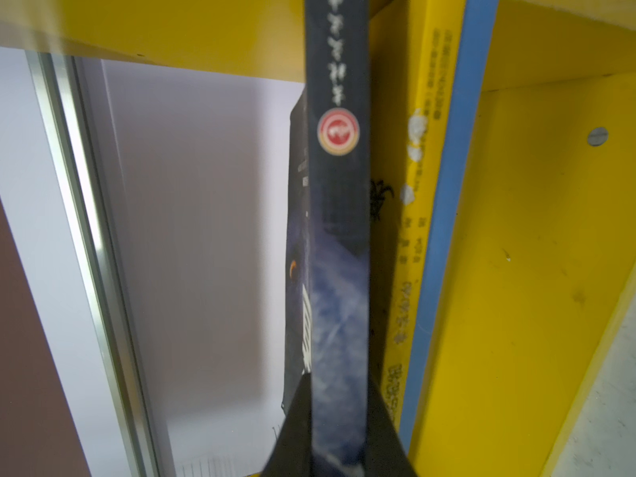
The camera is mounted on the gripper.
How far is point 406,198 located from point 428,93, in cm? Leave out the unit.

2.8

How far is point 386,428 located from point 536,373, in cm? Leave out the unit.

18.8

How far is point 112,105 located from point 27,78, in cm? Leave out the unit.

6.2

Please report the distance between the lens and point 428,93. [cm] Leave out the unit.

7.0

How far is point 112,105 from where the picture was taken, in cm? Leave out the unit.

30.9

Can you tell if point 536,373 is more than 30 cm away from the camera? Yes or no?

no

